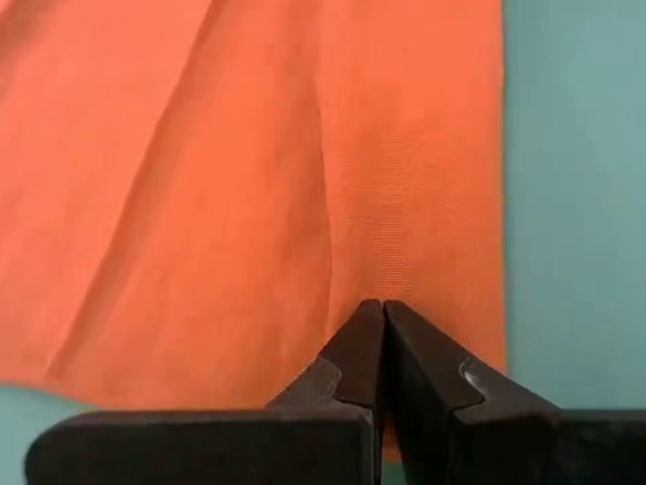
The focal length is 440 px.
**Question:** How much deeper does the surface at (37, 375) sit in the image than the surface at (498, 329)? Answer in a sentence.
**Answer:** From the camera, the surface at (37, 375) is more distant than the surface at (498, 329) by 2.7 cm.

**Question:** How much deeper does the surface at (27, 314) sit in the image than the surface at (277, 379)? Answer in a sentence.
**Answer:** From the camera, the surface at (27, 314) is more distant than the surface at (277, 379) by 2.7 cm.

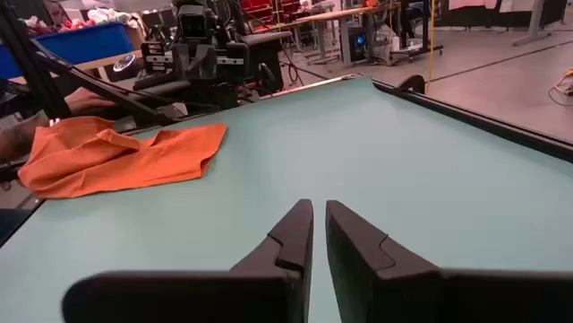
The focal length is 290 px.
**Question:** How much deeper does the surface at (557, 126) sit in the image than the surface at (418, 99)? Answer in a sentence.
**Answer:** From the camera, the surface at (557, 126) is more distant than the surface at (418, 99) by 127.5 cm.

**Question:** How much deeper does the surface at (506, 65) sit in the image than the surface at (364, 105)? Answer in a sentence.
**Answer:** From the camera, the surface at (506, 65) is more distant than the surface at (364, 105) by 242.1 cm.

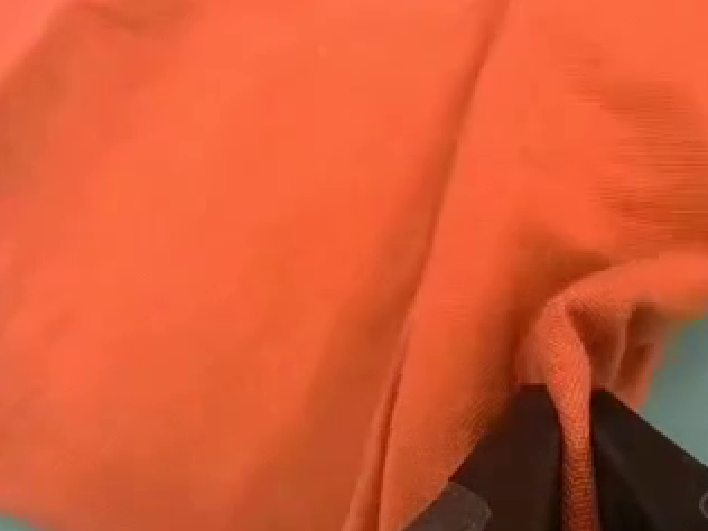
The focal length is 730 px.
**Question:** How much deeper does the surface at (213, 216) sit in the image than the surface at (534, 529)? Answer in a sentence.
**Answer:** From the camera, the surface at (213, 216) is more distant than the surface at (534, 529) by 9.4 cm.

**Question:** How much deeper does the surface at (543, 88) sit in the image than the surface at (610, 444)? Answer in a sentence.
**Answer:** From the camera, the surface at (543, 88) is more distant than the surface at (610, 444) by 7.4 cm.

